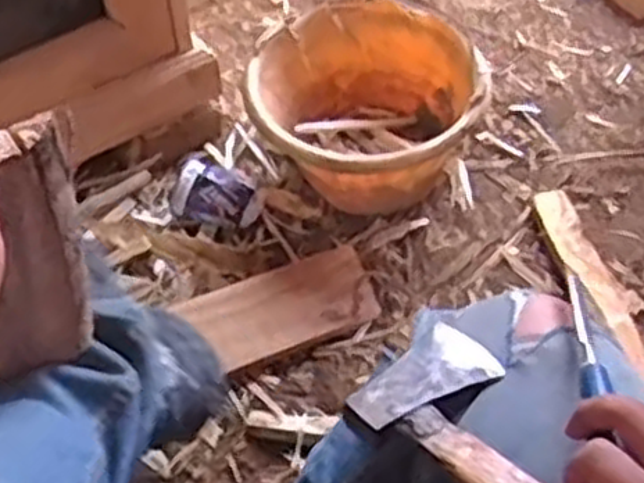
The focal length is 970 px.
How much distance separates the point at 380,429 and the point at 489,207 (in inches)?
21.02

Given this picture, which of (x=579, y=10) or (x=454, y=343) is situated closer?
(x=454, y=343)

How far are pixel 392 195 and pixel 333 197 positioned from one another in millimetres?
78

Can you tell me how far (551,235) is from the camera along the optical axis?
1.057 meters

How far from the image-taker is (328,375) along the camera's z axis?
3.258ft

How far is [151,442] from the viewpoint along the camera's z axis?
0.824m

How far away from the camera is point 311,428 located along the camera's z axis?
95.6 cm

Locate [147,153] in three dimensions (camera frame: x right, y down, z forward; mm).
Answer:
(-195, -99, 1113)

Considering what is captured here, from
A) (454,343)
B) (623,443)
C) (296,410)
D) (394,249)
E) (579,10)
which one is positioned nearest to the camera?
(623,443)

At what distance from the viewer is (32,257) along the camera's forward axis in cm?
63.2

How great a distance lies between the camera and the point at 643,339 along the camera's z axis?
0.982 metres

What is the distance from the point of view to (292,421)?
3.175ft

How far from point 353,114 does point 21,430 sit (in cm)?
64.0

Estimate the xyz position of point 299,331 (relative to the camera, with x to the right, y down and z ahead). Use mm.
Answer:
(-23, 92, 1012)

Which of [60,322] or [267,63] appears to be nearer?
[60,322]

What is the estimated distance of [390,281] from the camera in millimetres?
1038

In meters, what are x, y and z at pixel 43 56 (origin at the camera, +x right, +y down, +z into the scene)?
(-0.285, -0.191, 1.022)

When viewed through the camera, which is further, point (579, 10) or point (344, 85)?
point (579, 10)

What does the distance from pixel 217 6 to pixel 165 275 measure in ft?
1.486

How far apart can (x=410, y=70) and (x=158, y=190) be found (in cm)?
32.0

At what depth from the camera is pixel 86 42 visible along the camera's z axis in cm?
103.4

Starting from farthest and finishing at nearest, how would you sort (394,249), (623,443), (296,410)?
(394,249)
(296,410)
(623,443)

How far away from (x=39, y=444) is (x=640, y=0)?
0.964m
